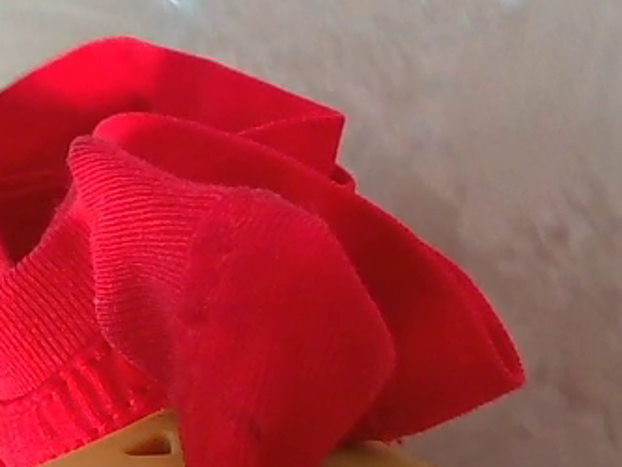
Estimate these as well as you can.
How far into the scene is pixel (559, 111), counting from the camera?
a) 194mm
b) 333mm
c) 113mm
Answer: a) 194mm
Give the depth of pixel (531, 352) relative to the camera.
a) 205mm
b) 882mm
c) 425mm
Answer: a) 205mm
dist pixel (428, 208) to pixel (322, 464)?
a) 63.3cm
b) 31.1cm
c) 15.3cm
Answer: c) 15.3cm
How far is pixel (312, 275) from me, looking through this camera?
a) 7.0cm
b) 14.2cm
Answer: a) 7.0cm
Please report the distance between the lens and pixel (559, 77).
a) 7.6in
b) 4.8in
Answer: a) 7.6in
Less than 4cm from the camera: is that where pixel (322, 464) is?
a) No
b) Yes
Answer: a) No
